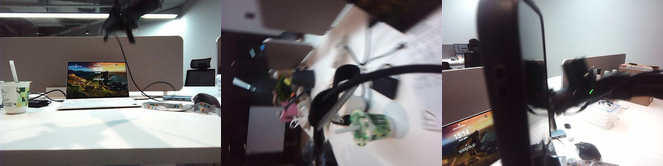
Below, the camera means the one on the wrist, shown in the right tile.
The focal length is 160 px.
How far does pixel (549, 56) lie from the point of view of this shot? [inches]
123.7 in.

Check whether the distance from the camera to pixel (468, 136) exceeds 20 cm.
Yes.

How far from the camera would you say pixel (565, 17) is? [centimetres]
274.5 cm.

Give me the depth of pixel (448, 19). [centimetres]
336.9 cm.

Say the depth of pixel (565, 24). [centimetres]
278.1 cm.

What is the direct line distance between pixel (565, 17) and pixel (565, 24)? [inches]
5.1 in.

